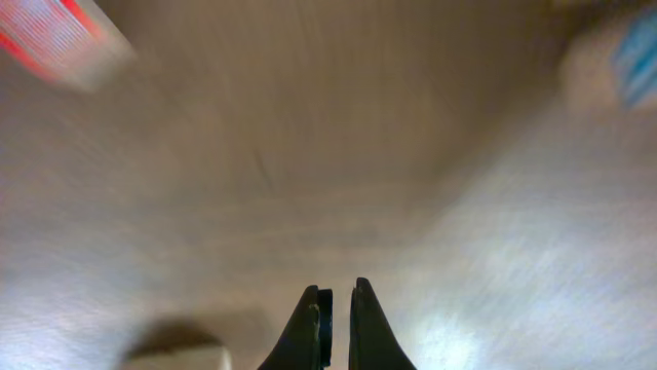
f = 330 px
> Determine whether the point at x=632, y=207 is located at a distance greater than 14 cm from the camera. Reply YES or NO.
YES
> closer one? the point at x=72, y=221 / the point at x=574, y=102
point at x=72, y=221
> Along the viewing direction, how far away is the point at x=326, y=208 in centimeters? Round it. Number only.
18
